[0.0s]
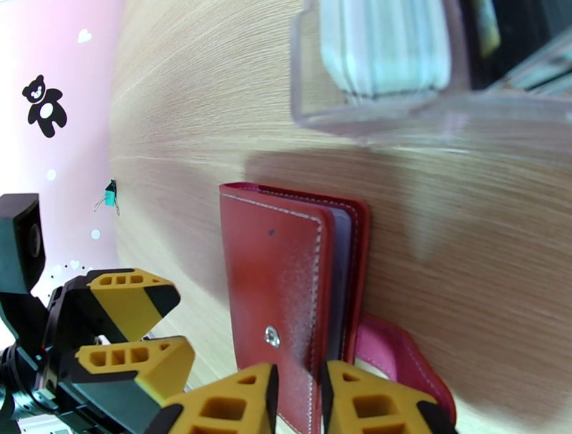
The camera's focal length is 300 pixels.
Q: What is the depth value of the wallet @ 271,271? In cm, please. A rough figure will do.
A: around 10 centimetres
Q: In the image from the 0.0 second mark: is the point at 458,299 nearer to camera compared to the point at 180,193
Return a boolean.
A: true
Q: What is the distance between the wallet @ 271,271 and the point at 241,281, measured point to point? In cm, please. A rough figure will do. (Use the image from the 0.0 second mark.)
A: around 3 centimetres
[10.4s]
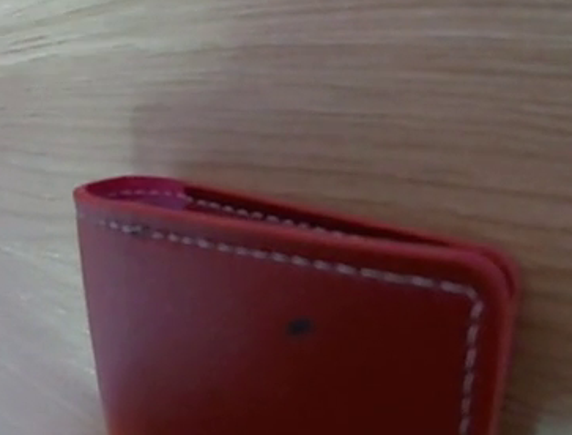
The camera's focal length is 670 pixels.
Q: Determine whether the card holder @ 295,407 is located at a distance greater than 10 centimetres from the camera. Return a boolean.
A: false
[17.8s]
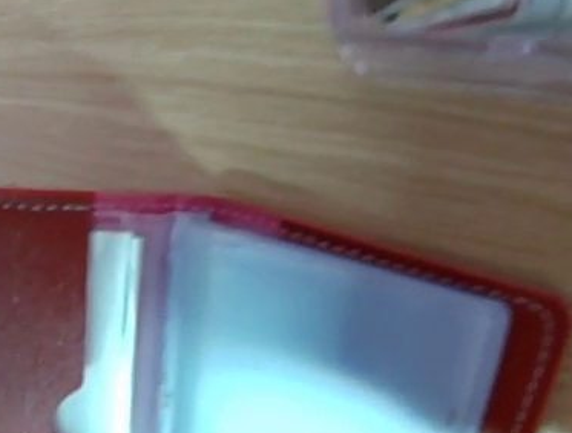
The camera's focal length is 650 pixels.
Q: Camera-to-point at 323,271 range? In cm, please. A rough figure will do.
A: around 11 centimetres
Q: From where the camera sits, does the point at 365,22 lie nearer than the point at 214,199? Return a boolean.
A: true
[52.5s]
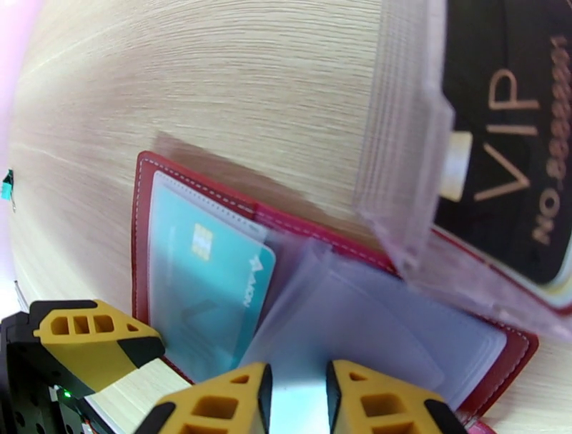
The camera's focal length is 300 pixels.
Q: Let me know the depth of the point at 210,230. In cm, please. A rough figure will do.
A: around 10 centimetres
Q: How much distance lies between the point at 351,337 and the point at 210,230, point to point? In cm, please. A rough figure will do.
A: around 6 centimetres
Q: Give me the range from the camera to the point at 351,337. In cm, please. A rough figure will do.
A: around 9 centimetres
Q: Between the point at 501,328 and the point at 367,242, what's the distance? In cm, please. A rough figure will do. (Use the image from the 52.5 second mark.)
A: around 5 centimetres
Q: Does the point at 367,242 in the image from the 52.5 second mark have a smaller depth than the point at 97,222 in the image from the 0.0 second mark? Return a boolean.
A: true
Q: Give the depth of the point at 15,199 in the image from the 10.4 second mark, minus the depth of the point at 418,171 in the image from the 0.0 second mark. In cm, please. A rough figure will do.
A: 7 centimetres
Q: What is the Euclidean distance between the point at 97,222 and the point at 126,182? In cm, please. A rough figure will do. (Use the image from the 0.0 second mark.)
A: around 26 centimetres
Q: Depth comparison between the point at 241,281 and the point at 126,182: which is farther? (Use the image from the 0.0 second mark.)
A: the point at 126,182
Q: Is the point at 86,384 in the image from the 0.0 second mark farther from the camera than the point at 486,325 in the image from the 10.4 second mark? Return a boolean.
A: true
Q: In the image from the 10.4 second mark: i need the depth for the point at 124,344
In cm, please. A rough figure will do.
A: around 11 centimetres
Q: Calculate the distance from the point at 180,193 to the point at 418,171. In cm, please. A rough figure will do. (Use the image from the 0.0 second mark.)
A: around 18 centimetres
